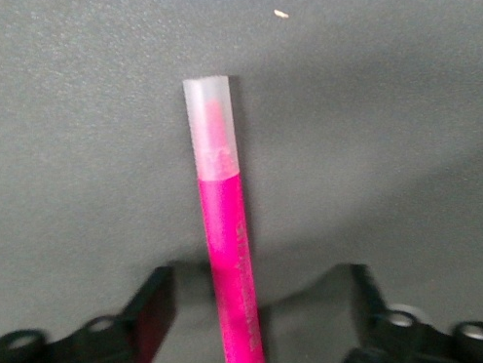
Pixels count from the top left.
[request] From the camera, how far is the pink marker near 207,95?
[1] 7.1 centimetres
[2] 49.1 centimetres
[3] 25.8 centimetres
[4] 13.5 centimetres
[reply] 4
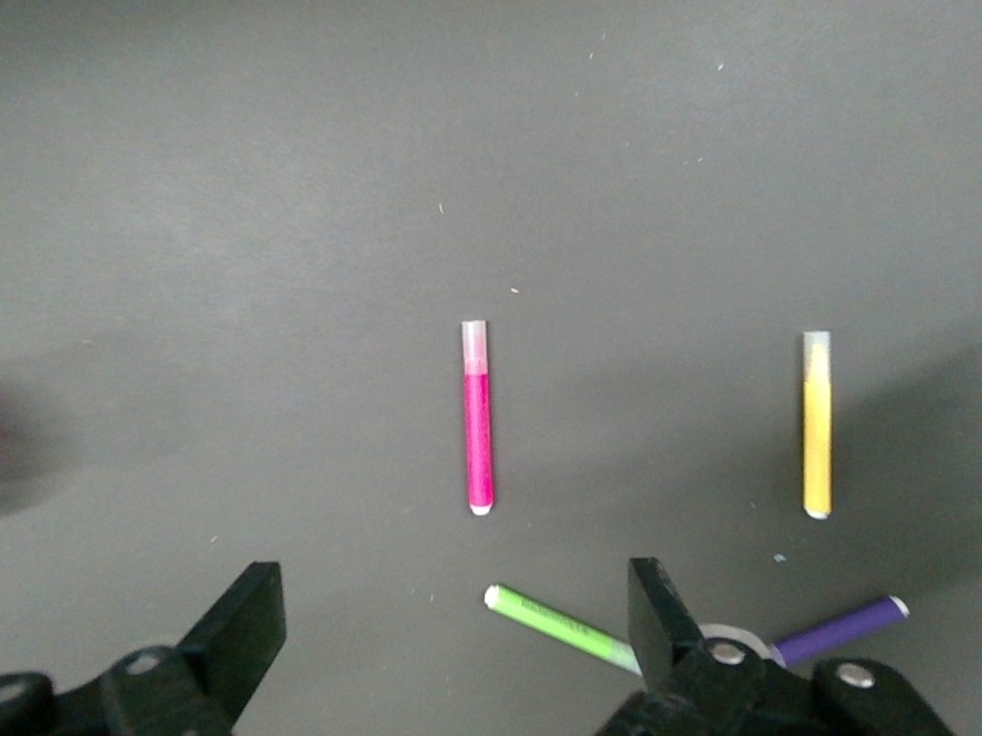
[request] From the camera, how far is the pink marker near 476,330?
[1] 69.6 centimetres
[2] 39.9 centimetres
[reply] 2
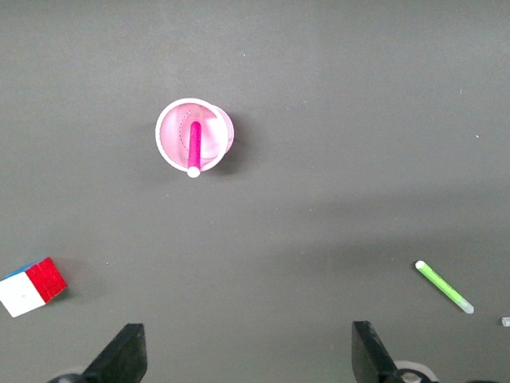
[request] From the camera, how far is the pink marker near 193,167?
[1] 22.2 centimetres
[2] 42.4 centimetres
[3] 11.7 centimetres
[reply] 2
